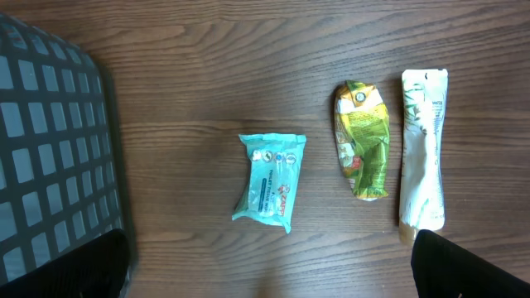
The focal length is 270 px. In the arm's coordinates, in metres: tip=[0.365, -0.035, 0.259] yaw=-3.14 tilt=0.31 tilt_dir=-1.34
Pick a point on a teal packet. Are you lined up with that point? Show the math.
Teal packet: at (275, 149)
Spot straight below the gripper: (279, 146)
Error right in the picture ≈ -0.004 m
Error up in the picture ≈ -0.003 m
Picture right, in the arm's axes = (cos(yaw), sin(yaw)) = (cos(-3.14), sin(-3.14)) = (-1.000, -0.002)
Picture up, in the arm's axes = (-sin(yaw), cos(yaw)) = (0.002, -1.000)
Move = error right × picture right + error up × picture up = -0.004 × (-1.000, -0.002) + (-0.003) × (0.002, -1.000) = (0.004, 0.003) m
Target = tip + move = (0.365, -0.035) + (0.004, 0.003) = (0.369, -0.032) m
Distance to move = √(0.004² + 0.003²) = 0.005 m
Lined up (within 0.02 m)? 0.005 < 0.02, so yes
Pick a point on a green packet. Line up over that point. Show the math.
Green packet: at (361, 112)
Spot straight below the gripper: (279, 146)
Error right in the picture ≈ 0.090 m
Error up in the picture ≈ 0.045 m
Picture right, in the arm's axes = (cos(yaw), sin(yaw)) = (cos(-3.14), sin(-3.14)) = (-1.000, -0.002)
Picture up, in the arm's axes = (-sin(yaw), cos(yaw)) = (0.002, -1.000)
Move = error right × picture right + error up × picture up = 0.090 × (-1.000, -0.002) + 0.045 × (0.002, -1.000) = (-0.090, -0.045) m
Target = tip + move = (0.365, -0.035) + (-0.090, -0.045) = (0.275, -0.080) m
Distance to move = √((-0.090)² + (-0.045)²) = 0.101 m
Lined up already (within 0.02 m)? 0.101 ≥ 0.02, so no
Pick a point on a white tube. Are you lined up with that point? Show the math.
White tube: at (422, 213)
Spot straight below the gripper: (279, 146)
Error right in the picture ≈ 0.169 m
Error up in the picture ≈ -0.070 m
Picture right, in the arm's axes = (cos(yaw), sin(yaw)) = (cos(-3.14), sin(-3.14)) = (-1.000, -0.002)
Picture up, in the arm's axes = (-sin(yaw), cos(yaw)) = (0.002, -1.000)
Move = error right × picture right + error up × picture up = 0.169 × (-1.000, -0.002) + (-0.070) × (0.002, -1.000) = (-0.169, 0.070) m
Target = tip + move = (0.365, -0.035) + (-0.169, 0.070) = (0.196, 0.035) m
Distance to move = √((-0.169)² + 0.070²) = 0.183 m
Lined up (within 0.02 m)? 0.183 ≥ 0.02, so no
